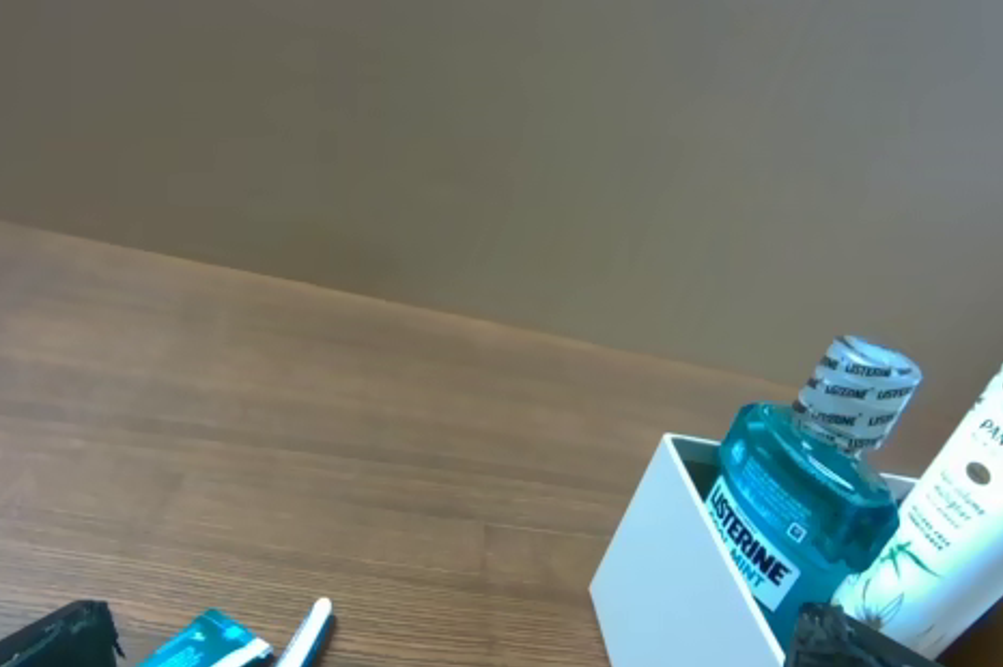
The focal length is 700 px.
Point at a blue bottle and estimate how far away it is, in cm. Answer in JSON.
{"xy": [801, 498], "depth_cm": 25.4}
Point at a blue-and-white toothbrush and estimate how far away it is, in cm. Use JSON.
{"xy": [304, 648], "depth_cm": 27.8}
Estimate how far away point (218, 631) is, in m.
0.277
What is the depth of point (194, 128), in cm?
53.3
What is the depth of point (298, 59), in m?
0.510
